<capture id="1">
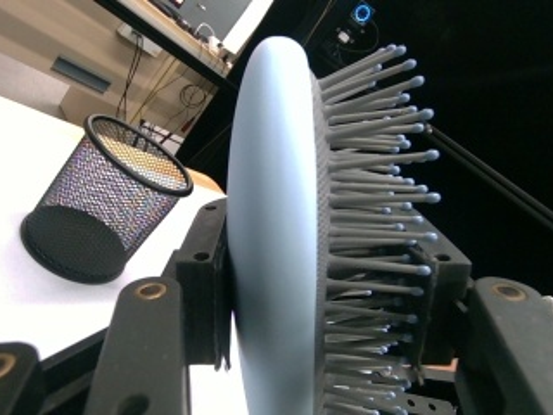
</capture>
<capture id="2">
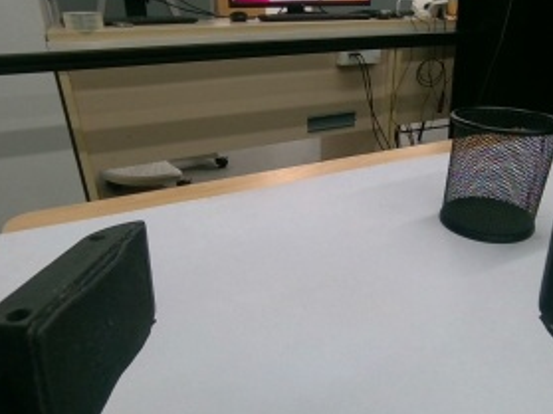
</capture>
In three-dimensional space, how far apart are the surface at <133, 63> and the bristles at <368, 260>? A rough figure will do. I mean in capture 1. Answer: Approximately 1.6 m.
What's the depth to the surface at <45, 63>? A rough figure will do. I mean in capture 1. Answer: Approximately 1.3 m.
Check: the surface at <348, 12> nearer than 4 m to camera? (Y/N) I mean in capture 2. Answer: Y.
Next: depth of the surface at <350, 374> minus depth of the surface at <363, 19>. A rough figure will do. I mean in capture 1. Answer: Approximately -1.4 m.
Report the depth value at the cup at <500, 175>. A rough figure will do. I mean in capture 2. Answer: Approximately 0.3 m.
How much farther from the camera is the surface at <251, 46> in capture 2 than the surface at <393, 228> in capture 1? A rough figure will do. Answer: 1.0 m.
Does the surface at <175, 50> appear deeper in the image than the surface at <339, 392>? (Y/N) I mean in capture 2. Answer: Y.
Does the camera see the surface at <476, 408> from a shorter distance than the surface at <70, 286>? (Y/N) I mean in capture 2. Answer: N.
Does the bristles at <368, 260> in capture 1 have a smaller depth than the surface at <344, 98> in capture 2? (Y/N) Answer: Y.
